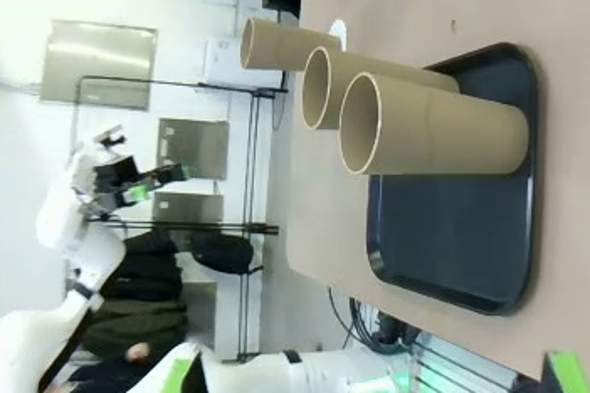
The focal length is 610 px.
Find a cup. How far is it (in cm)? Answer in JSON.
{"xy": [402, 126], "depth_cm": 47.8}
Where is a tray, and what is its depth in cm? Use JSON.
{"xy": [451, 239], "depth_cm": 65.7}
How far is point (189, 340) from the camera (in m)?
4.303
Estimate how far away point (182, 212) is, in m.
4.302
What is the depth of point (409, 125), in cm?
48.1
